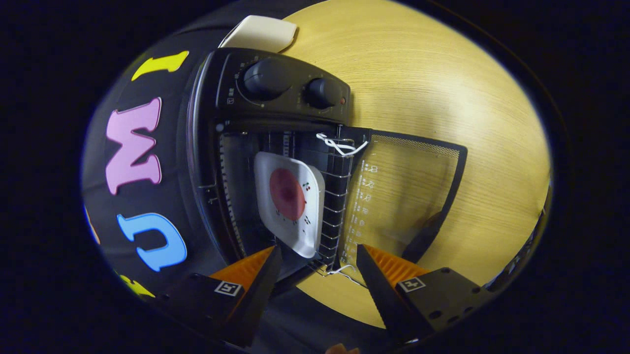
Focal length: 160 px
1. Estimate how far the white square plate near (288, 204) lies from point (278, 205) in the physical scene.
2.4 centimetres
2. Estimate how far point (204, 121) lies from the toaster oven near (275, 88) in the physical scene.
5.9 centimetres
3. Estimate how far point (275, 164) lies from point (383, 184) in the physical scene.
15.0 centimetres
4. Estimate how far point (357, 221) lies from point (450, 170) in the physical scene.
16.7 centimetres
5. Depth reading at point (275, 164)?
20.9 centimetres
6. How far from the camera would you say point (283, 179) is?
20.9 centimetres
